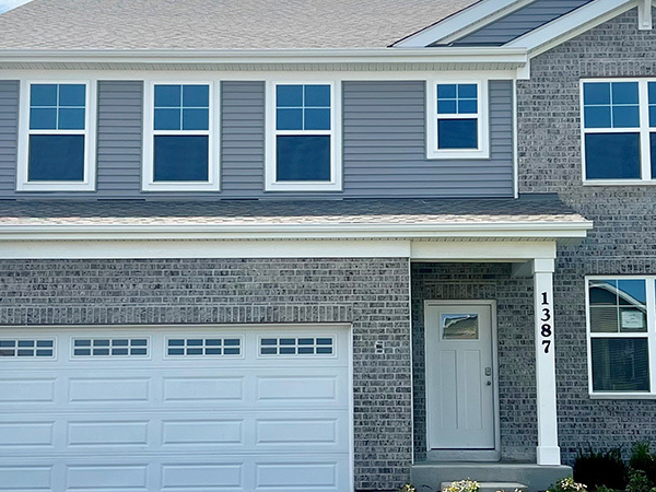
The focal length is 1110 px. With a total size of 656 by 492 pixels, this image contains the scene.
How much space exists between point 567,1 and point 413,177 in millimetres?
3525

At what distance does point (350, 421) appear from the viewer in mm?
13600

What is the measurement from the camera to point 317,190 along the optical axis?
15275 mm

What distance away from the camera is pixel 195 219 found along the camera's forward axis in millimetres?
13991

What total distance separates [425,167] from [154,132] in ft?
12.4

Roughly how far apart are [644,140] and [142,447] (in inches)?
308

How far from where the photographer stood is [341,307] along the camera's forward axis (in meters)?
13.7

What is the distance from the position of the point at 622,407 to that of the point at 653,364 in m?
0.71

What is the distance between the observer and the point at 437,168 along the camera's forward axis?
50.2ft

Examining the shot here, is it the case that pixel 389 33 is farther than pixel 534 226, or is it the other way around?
pixel 389 33

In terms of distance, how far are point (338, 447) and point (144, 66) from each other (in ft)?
19.4

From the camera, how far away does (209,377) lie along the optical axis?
45.3ft

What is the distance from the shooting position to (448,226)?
1366 cm

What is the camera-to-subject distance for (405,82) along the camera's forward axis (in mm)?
15407

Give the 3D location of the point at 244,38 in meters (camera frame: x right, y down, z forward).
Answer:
(-1.22, -3.02, 16.08)

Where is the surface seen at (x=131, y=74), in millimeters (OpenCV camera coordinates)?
(-2744, -2393, 15453)

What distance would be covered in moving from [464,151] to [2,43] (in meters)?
6.69

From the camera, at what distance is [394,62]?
601 inches

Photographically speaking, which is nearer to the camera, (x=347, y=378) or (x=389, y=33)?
(x=347, y=378)

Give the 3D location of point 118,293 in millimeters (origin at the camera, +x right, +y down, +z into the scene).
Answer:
(-2596, 588, 13762)
